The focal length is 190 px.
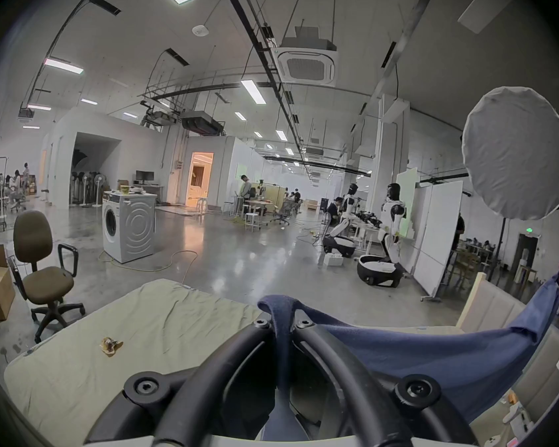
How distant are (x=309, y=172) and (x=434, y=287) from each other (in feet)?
19.290

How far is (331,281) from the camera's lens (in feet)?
8.333

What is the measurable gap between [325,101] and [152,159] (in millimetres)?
6888

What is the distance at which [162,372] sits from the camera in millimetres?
398

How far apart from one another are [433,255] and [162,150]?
8843 mm

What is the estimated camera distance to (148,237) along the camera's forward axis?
2141 millimetres

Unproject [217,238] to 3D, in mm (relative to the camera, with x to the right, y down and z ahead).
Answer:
(-1301, 320, 3829)

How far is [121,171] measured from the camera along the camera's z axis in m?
4.839

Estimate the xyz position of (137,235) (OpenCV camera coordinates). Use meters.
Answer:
(-1.781, 0.135, 1.942)

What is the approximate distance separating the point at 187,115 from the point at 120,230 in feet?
18.361

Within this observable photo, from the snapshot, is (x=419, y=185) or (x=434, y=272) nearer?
(x=434, y=272)

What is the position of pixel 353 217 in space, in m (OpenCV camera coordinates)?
(1.470, -0.134, 3.565)

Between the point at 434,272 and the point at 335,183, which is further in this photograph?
the point at 335,183

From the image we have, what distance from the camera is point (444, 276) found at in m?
1.944

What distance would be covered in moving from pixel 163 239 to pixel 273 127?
6190 millimetres

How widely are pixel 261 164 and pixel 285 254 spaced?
5.246 metres

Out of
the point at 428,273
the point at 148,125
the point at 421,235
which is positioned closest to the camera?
the point at 428,273

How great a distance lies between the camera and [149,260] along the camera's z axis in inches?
83.69

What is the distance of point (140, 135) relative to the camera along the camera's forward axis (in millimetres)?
5197

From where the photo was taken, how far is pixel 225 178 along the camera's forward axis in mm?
6717

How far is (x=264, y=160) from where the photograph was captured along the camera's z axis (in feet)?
25.568

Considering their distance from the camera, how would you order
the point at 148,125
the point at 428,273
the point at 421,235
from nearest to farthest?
the point at 428,273 → the point at 421,235 → the point at 148,125

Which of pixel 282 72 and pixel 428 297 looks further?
pixel 282 72
